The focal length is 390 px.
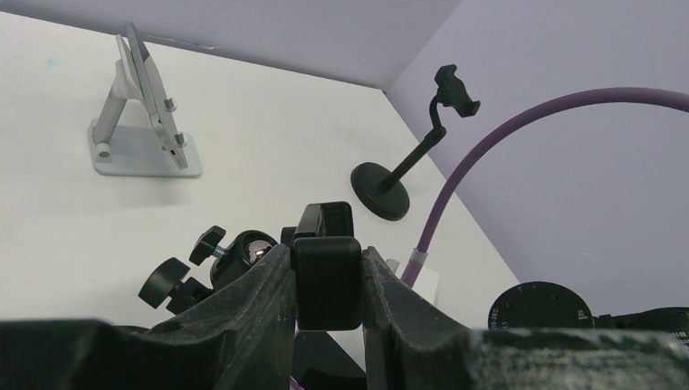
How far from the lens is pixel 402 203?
0.648m

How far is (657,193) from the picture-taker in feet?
2.067

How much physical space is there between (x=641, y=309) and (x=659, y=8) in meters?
0.484

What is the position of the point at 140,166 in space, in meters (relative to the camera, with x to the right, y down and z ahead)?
(-0.215, -0.030, 0.411)

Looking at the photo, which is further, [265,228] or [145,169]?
[265,228]

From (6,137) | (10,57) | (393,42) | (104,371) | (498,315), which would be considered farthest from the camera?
(393,42)

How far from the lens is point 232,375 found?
60 millimetres

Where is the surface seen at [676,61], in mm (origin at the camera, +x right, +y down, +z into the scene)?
(511, -205, 610)

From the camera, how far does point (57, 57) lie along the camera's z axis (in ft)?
1.462

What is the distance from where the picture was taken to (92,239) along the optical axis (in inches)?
13.40

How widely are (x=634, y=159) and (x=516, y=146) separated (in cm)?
19.4

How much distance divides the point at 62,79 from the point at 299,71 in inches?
16.97

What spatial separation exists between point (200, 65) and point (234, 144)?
0.160m

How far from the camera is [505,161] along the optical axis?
79.2 centimetres

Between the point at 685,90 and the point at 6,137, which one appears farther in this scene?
the point at 685,90

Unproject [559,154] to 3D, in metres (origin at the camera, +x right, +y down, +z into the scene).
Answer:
(0.396, -0.075, 0.724)

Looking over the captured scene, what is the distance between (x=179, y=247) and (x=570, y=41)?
727 millimetres

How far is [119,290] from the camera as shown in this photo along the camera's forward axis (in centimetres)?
32.7

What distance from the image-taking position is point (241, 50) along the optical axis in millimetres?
673

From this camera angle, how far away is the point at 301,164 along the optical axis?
22.91 inches

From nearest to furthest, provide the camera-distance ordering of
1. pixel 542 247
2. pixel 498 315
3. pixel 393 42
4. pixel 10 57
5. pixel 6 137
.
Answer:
pixel 498 315 → pixel 6 137 → pixel 10 57 → pixel 542 247 → pixel 393 42

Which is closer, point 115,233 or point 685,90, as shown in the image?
point 115,233

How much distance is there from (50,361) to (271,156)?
532 mm
